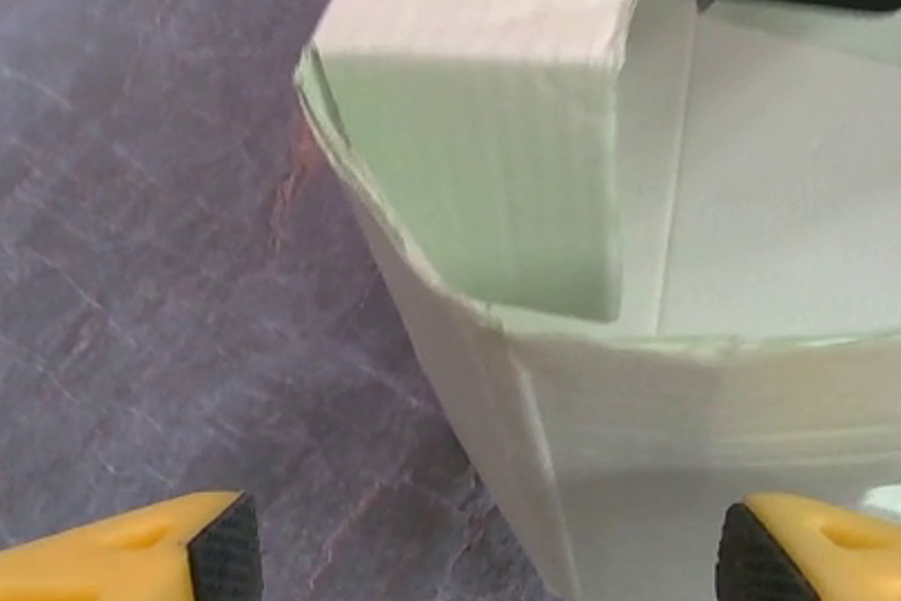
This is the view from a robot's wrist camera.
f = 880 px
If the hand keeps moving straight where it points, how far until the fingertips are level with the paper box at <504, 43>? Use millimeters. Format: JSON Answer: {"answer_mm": 30}
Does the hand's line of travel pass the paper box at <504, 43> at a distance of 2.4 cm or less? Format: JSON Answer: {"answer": false}
